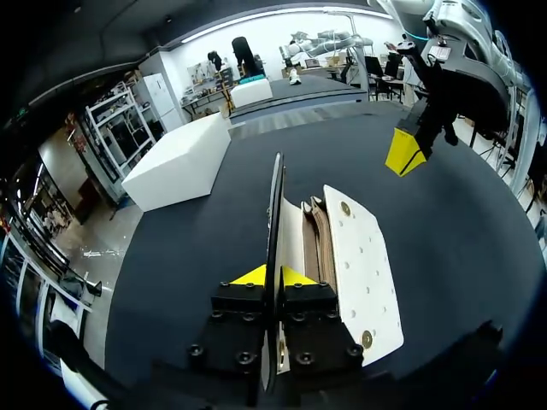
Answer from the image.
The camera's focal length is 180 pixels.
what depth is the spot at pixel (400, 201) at roughly 32.6 cm
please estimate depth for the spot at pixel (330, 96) roughly 102.8 cm
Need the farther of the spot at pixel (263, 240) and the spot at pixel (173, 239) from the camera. the spot at pixel (173, 239)
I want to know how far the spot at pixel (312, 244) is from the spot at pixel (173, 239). roughly 38.4 cm
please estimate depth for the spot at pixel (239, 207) roughly 43.6 cm
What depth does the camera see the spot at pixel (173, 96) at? roughly 395.8 cm
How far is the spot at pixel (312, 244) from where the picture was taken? roughly 17.7 cm
